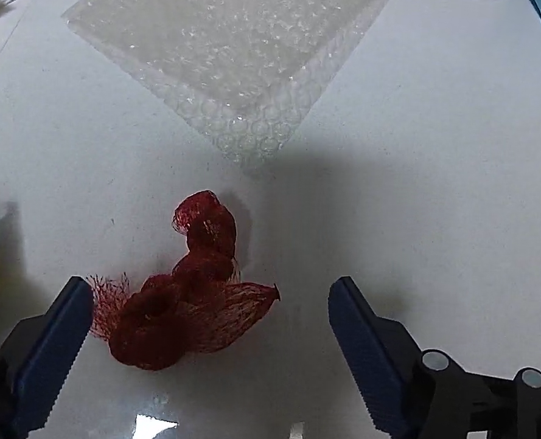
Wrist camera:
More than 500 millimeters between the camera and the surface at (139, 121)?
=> no
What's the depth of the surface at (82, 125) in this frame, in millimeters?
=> about 190 millimeters
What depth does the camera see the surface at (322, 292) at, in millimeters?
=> about 172 millimeters
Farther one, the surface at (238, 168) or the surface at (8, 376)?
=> the surface at (238, 168)
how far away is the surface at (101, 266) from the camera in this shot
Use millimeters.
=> about 167 millimeters
